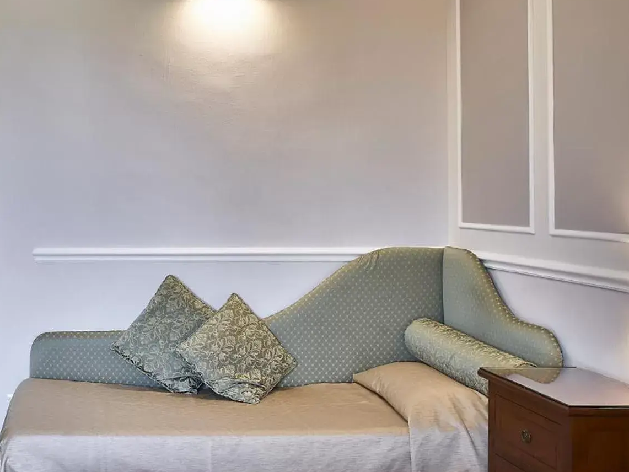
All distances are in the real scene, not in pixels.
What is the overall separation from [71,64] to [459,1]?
1861mm

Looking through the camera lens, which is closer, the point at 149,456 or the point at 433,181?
the point at 149,456

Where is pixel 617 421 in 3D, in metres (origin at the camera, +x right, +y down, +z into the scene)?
(0.82, 0.50, 2.26)

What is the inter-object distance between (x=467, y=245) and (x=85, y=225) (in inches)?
70.8

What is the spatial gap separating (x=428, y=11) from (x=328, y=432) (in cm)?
212

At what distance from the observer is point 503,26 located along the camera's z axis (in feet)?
11.0

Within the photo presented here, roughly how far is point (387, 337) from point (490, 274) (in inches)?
21.8

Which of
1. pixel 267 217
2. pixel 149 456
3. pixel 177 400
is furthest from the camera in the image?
pixel 267 217

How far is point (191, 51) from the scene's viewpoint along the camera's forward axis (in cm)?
372

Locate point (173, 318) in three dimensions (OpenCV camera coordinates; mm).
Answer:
(-631, 371, 3515)

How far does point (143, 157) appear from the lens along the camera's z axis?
3721 mm

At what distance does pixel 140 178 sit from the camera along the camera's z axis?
3.72 m

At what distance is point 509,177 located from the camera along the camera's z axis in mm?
3321

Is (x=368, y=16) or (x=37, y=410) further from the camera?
(x=368, y=16)

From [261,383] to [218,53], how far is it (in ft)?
5.14

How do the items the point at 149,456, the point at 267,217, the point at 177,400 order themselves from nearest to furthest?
the point at 149,456
the point at 177,400
the point at 267,217

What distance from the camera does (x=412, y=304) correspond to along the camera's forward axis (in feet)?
12.3

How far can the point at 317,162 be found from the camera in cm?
384

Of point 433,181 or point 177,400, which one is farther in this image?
point 433,181

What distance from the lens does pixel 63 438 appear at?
8.95 feet

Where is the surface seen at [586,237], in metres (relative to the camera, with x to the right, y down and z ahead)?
(0.92, 0.00, 2.78)

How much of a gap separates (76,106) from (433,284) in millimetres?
1891

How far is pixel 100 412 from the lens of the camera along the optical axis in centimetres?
297
